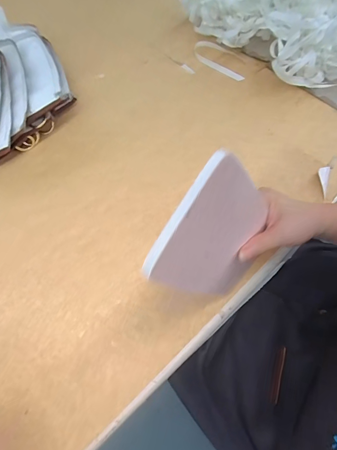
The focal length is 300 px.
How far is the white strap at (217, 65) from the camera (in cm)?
54.3
